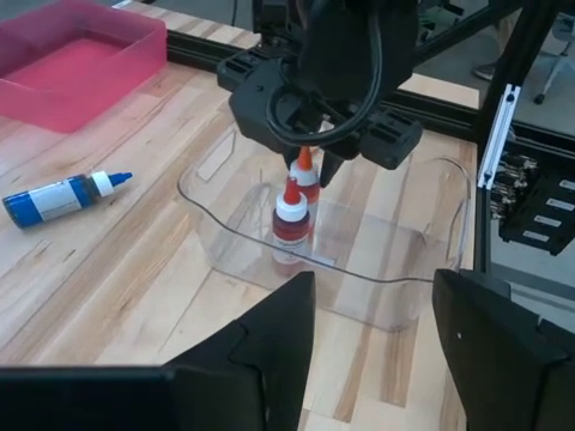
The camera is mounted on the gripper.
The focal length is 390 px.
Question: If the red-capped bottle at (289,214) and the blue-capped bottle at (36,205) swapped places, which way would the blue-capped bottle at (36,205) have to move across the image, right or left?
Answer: right

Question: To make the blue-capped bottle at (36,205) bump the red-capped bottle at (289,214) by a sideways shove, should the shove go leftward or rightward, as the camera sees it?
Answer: rightward

